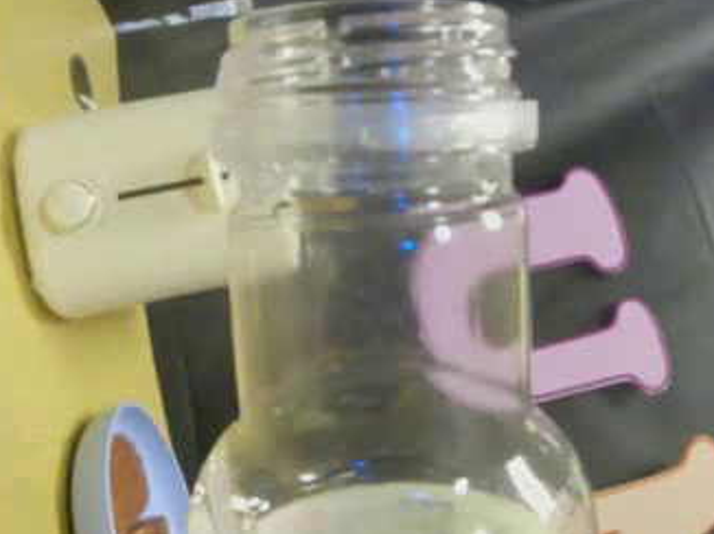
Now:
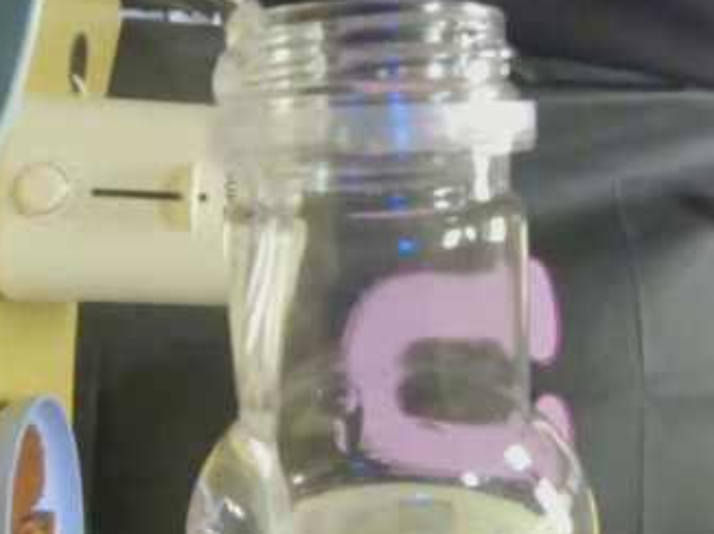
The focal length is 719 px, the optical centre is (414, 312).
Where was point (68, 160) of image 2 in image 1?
[89, 172]
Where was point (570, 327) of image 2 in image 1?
[632, 229]
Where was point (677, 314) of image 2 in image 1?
out of view
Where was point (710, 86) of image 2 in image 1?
out of view
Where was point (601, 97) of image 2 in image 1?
out of view
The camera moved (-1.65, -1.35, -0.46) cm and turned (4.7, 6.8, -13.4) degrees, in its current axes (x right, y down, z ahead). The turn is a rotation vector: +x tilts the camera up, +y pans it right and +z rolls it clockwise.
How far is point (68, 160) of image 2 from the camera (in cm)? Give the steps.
In image 1: (89, 172)
Lens distortion: too large to triangulate
Depth: about 42.5 cm
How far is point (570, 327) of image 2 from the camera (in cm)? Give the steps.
In image 1: (632, 229)
Lens distortion: too large to triangulate
Depth: about 108.0 cm
